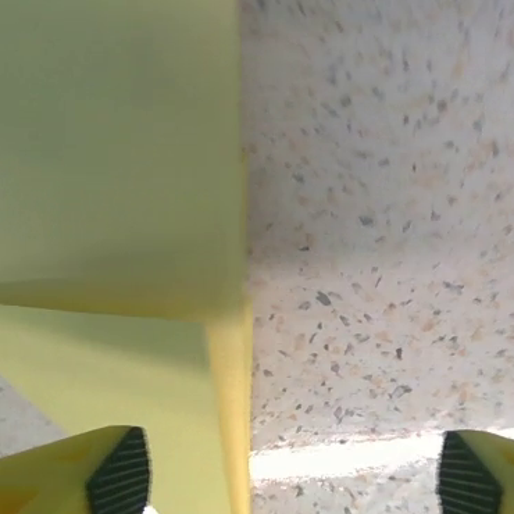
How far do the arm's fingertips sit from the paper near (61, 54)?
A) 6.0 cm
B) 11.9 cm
B
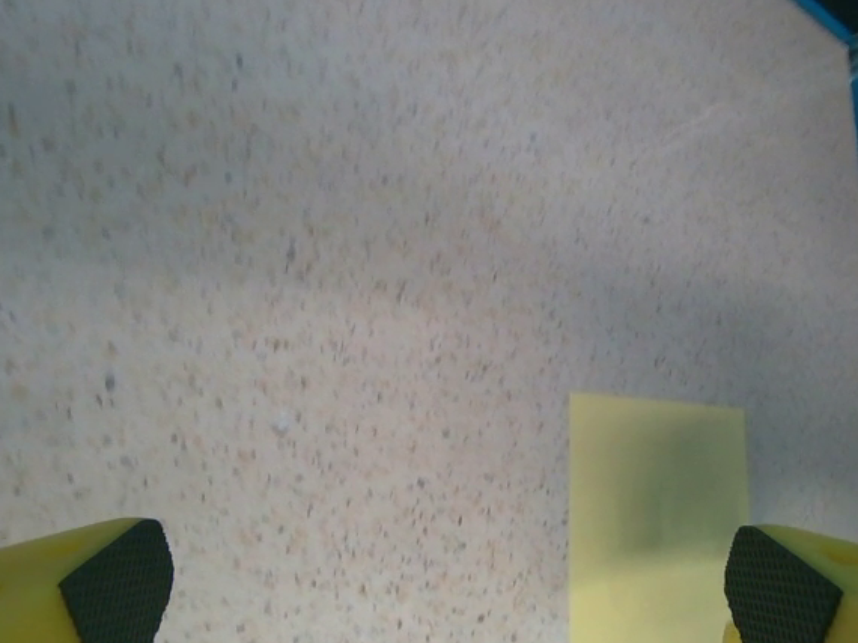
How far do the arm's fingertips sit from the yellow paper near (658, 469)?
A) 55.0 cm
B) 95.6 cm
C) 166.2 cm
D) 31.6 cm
D
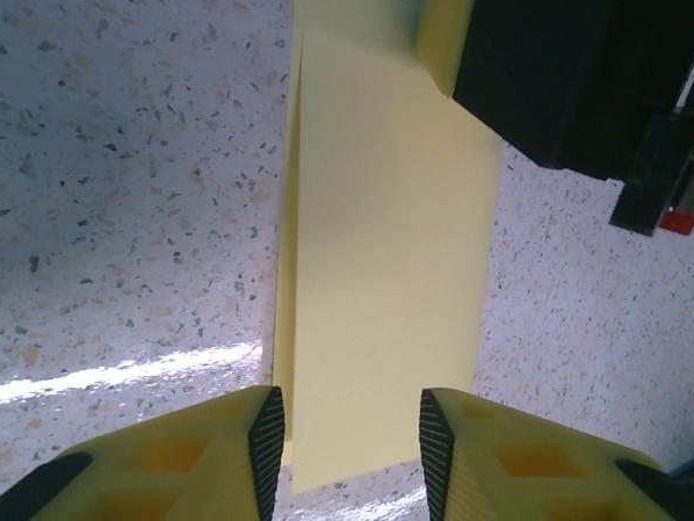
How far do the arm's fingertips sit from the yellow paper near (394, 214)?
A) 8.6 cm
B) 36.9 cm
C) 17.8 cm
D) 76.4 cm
A
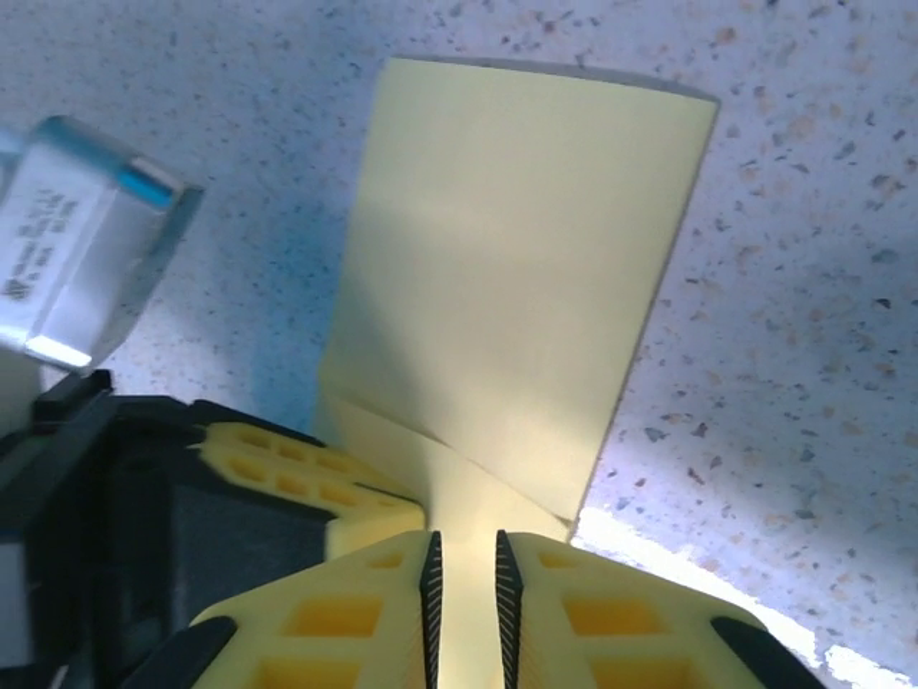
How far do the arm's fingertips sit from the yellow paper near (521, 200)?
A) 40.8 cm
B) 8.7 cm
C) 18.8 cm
B
